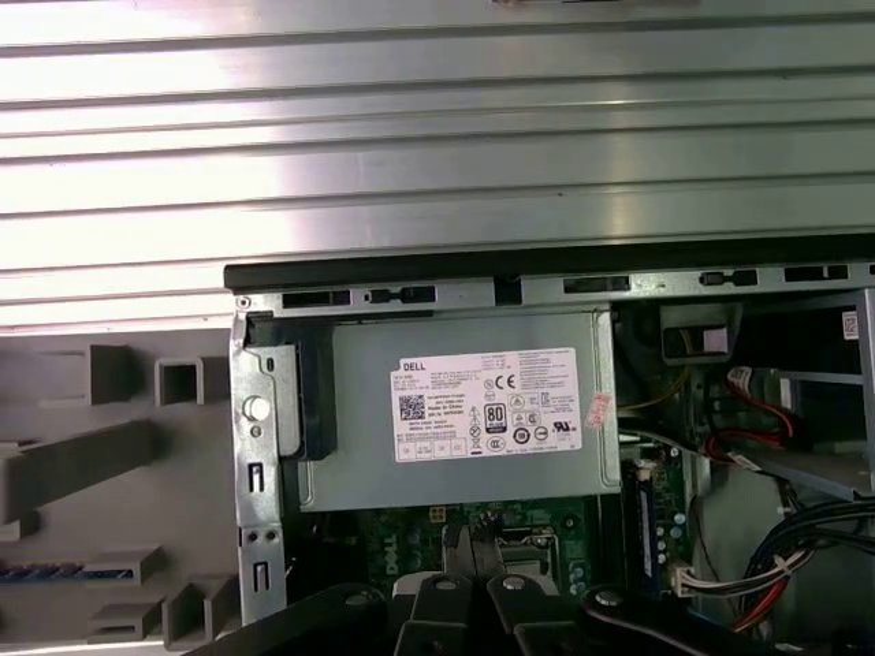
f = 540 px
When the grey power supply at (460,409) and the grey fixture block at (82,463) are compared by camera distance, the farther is the grey fixture block.
